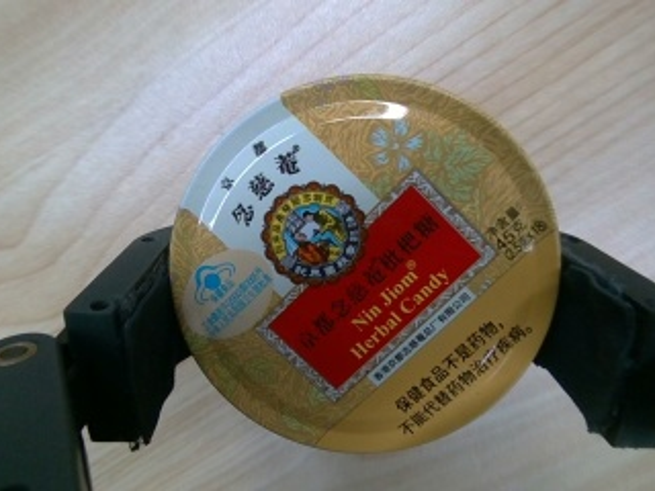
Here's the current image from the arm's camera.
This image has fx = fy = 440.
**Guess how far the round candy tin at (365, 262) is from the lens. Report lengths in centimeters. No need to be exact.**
It's about 7 cm away.

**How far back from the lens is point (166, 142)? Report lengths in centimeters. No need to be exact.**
That's 12 cm.

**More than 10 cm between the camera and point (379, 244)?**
no

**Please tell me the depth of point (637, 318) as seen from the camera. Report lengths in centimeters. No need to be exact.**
7 cm, roughly.

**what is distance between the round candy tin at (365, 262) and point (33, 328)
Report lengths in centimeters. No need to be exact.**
I get 12 cm.

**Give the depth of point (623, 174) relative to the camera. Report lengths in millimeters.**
Estimated at 129 mm.

